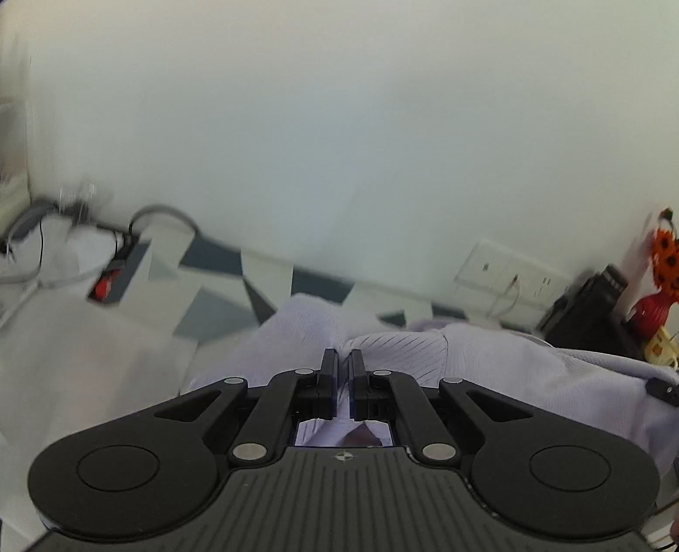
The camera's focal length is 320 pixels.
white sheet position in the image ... (72, 362)
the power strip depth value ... 42.1 cm
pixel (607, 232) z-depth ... 51.4 cm
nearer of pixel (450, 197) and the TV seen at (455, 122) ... not in frame
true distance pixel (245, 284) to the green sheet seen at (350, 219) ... not visible
